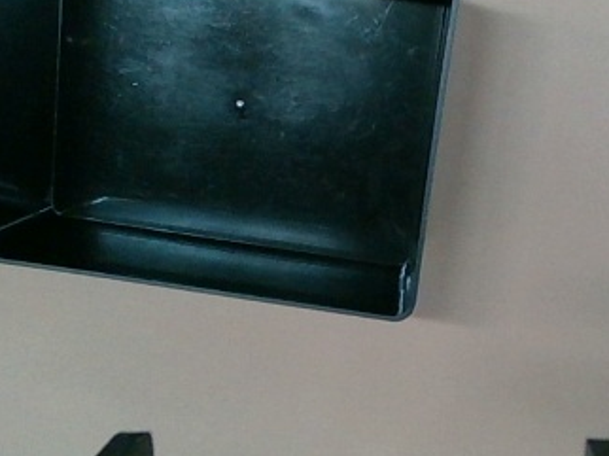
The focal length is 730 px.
**Question:** What depth does the camera see the surface at (494, 169) at?
**Answer:** It's about 22.0 inches away.

**Question:** What depth does the camera see the surface at (36, 48) at?
**Answer:** It's about 23.4 inches away.

**Question:** What depth does the camera see the surface at (186, 171) at?
**Answer:** It's about 24.1 inches away.

**Question:** What depth does the camera see the surface at (362, 207) at?
**Answer:** It's about 23.1 inches away.

**Question:** What depth does the camera see the surface at (139, 0) at?
**Answer:** It's about 23.3 inches away.

**Question:** What depth does the camera see the surface at (97, 156) at?
**Answer:** It's about 24.7 inches away.

**Question:** What depth does the camera see the surface at (333, 218) at?
**Answer:** That's 23.4 inches.

**Question:** Give an estimate of the distance between the surface at (97, 156) and the surface at (36, 48).
**Answer:** It comes to 3.7 inches.

